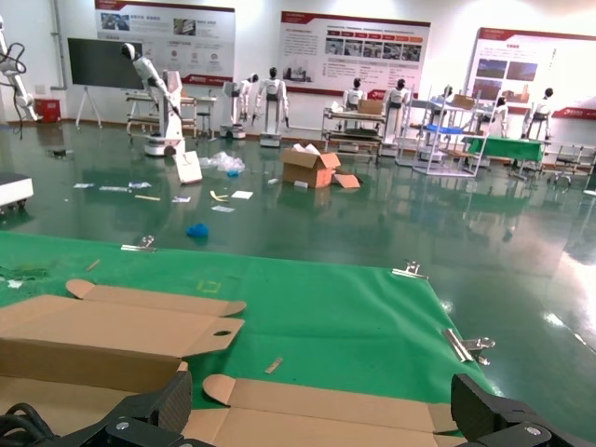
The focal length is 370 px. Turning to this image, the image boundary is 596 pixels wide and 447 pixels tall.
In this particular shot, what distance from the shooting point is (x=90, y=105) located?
6893 mm

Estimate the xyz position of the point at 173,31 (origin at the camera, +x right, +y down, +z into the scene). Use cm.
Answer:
(-226.9, -350.2, 649.7)

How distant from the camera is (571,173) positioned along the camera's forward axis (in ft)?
19.002

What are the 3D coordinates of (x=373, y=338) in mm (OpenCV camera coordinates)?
(114, 174, 563)

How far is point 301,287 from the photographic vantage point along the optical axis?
69.9 cm

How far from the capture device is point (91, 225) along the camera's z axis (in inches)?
107.98

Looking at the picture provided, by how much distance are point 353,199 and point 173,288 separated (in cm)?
355.4

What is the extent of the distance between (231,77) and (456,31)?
3.877m

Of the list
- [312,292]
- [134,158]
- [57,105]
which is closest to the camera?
[312,292]

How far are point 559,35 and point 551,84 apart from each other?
0.698m

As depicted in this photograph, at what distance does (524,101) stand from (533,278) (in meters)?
4.585

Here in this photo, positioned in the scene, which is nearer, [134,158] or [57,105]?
[134,158]

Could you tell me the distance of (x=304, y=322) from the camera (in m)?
0.590

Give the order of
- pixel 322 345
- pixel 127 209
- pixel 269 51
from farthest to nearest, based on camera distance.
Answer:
pixel 269 51 > pixel 127 209 > pixel 322 345

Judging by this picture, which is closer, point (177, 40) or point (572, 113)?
point (572, 113)

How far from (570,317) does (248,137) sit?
6.218 metres

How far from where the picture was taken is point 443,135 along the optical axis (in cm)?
605.1

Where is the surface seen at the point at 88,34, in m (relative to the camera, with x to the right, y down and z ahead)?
(-3.898, -3.516, 6.632)

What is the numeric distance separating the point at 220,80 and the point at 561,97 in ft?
18.730

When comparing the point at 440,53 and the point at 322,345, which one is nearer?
the point at 322,345

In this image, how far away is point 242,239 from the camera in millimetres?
2792

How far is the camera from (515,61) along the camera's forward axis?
18.717 ft

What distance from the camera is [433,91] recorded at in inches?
240.92
